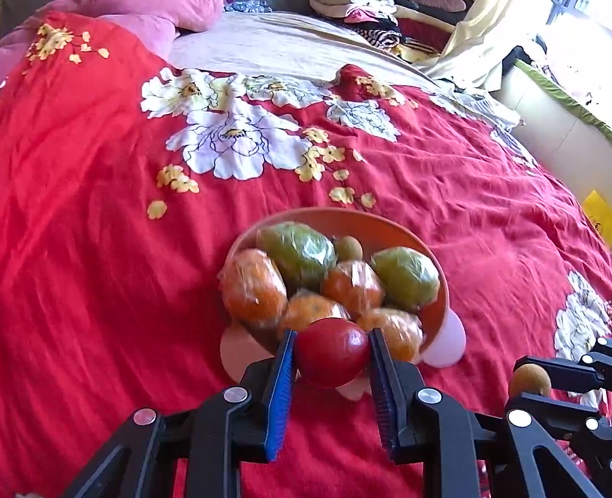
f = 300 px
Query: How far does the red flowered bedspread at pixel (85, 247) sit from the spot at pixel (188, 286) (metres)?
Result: I'd say 0.096 metres.
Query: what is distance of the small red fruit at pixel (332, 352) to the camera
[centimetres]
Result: Looks like 10.7 centimetres.
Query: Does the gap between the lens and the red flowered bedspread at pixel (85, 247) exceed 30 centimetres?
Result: no
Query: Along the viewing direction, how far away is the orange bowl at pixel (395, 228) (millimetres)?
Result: Somewhere near 238 millimetres.
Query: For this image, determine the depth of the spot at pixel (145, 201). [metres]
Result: The spot at pixel (145, 201) sits about 0.220 metres away.
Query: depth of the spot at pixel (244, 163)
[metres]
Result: The spot at pixel (244, 163) sits about 0.268 metres away.
